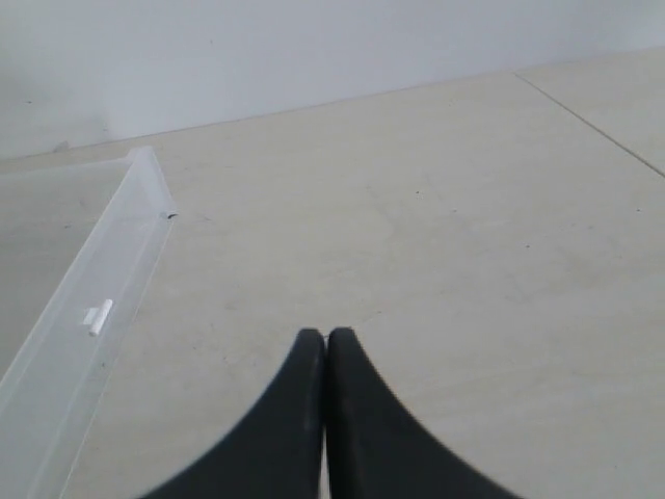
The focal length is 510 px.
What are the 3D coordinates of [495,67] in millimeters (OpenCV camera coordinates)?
(228, -223, 716)

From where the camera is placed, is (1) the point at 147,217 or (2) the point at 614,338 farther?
(1) the point at 147,217

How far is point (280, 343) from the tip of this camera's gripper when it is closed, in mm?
228

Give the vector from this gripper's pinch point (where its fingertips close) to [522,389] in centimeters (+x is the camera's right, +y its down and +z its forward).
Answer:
(11.1, 6.1, 17.7)

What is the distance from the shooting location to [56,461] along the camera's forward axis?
28.4cm

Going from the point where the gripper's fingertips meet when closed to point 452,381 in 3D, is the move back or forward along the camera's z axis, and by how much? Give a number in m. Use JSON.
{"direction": "forward", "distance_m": 0.185}

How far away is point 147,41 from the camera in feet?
1.954

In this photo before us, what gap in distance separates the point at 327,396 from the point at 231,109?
2.002 ft

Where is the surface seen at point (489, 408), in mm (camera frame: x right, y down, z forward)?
(89, 101, 288)

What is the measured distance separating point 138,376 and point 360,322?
0.485ft

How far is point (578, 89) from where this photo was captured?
649mm

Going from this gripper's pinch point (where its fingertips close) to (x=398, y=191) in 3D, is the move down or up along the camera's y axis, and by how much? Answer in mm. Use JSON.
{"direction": "up", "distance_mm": 66}

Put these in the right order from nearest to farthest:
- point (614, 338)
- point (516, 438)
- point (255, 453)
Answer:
point (255, 453) → point (516, 438) → point (614, 338)

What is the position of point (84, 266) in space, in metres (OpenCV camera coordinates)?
(-0.167, 0.027, 0.351)

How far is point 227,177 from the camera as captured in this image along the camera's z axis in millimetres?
545

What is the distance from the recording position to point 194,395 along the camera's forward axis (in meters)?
0.315

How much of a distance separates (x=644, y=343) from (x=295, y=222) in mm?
275

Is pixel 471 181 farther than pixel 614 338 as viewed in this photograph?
Yes

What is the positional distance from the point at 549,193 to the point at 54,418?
0.412 metres

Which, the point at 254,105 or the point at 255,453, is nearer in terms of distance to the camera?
the point at 255,453

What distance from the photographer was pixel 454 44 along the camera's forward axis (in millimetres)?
682

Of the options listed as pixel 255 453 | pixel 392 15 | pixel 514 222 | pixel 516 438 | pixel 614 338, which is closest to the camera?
pixel 255 453

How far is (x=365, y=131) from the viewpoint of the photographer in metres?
0.607

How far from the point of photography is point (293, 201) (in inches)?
19.32

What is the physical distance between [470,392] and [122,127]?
54.0 cm

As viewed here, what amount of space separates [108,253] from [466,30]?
528mm

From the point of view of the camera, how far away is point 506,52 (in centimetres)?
70.7
